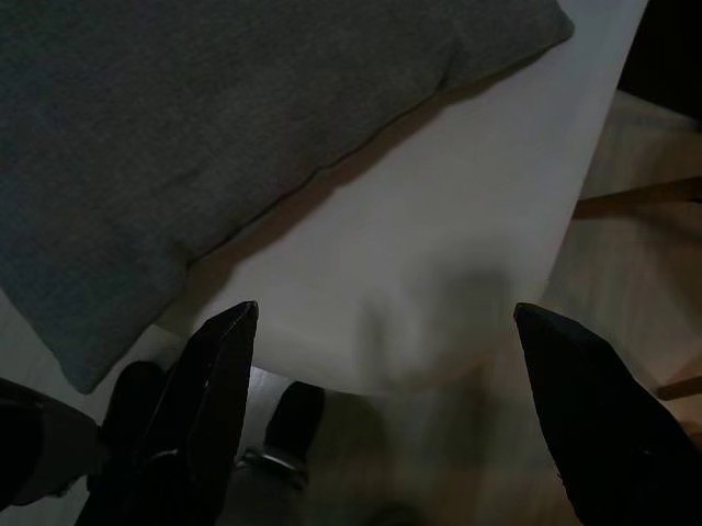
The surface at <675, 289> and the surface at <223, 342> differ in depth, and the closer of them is the surface at <223, 342>.
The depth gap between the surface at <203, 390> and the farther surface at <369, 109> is 16.7cm.
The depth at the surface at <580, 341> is 8.6cm.
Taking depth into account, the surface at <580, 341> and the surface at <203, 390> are 7.0cm apart.
